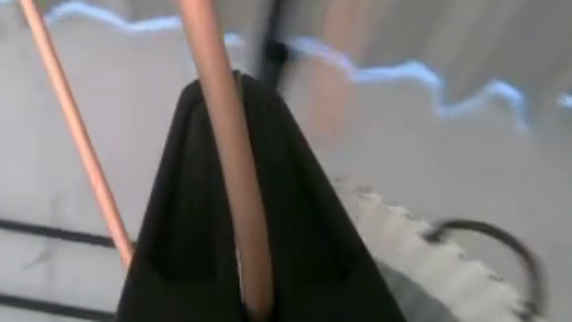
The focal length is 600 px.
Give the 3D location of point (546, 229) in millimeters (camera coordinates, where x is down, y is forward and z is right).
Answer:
(138, 1378, 531)

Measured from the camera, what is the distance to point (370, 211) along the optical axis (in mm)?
831

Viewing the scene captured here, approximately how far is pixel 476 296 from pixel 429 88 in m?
0.761

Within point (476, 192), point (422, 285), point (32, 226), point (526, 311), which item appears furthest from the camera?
point (476, 192)

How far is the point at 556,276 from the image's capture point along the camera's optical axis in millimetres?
1329

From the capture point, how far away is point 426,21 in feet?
4.418

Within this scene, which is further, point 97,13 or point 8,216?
point 97,13

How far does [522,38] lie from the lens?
4.308 ft

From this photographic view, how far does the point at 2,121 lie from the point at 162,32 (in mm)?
440

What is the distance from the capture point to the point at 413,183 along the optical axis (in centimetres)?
137.0

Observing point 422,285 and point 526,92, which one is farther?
point 526,92

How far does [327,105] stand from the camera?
1.425 meters

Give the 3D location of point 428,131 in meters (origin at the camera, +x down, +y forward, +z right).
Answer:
(-0.071, 1.442, 0.313)

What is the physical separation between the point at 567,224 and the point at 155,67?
95.2cm

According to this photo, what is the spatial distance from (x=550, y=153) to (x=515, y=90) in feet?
0.523

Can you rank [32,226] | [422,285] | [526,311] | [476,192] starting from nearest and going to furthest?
[526,311] → [422,285] → [32,226] → [476,192]

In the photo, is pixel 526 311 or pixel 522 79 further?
pixel 522 79

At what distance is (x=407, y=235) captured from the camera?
0.823 m

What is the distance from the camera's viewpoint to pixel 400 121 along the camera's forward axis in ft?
4.730

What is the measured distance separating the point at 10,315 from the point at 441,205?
0.897m

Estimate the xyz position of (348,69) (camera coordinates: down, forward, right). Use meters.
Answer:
(-0.218, 1.471, 0.142)

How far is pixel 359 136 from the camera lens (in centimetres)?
140.2

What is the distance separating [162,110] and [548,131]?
2.911ft
